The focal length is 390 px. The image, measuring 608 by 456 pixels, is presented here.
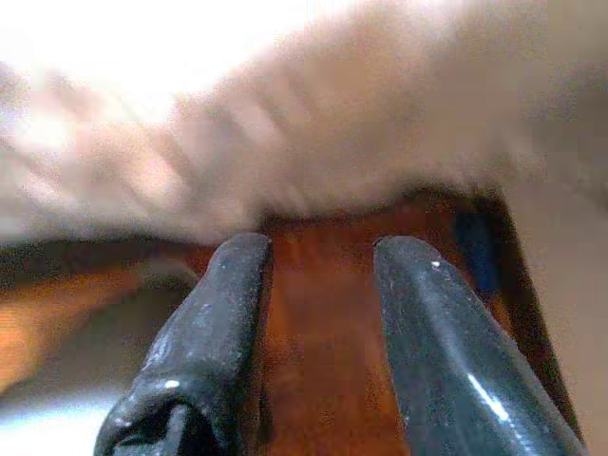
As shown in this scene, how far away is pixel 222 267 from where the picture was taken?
7.2 cm

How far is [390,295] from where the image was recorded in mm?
83

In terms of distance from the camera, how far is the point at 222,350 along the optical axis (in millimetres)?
57

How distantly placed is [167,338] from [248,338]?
1.2 cm

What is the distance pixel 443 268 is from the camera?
0.073 meters

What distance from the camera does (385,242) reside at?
0.088m

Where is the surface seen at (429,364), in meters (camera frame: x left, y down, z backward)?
(-0.021, 0.024, -0.063)

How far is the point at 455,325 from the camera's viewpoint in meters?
0.060

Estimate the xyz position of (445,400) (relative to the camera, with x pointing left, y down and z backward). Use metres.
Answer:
(-0.022, 0.027, -0.058)

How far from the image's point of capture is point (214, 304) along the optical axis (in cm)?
6.3

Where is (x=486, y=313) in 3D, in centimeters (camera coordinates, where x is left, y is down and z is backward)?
(-3.1, 1.5, -6.4)

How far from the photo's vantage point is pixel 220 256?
7.6cm

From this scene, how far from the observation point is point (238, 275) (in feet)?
0.229

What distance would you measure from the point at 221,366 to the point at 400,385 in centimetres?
3.9
